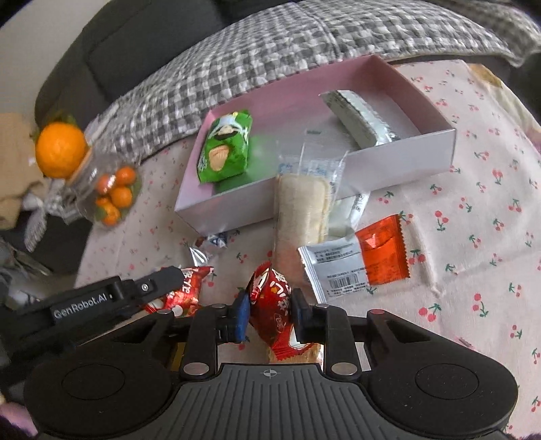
nearer item, the spot at pixel (213, 240) vs the spot at pixel (153, 41): spot at pixel (213, 240)
shallower of the spot at pixel (113, 62) and the spot at pixel (216, 61): spot at pixel (216, 61)
the spot at pixel (345, 174) camera range (cm): 18.5
depth of the spot at pixel (237, 291) (cm): 22.4
depth to the spot at pixel (275, 79) (cm): 31.8
real distance the spot at pixel (113, 62) to the spot at pixel (216, 61) (cm): 68.3
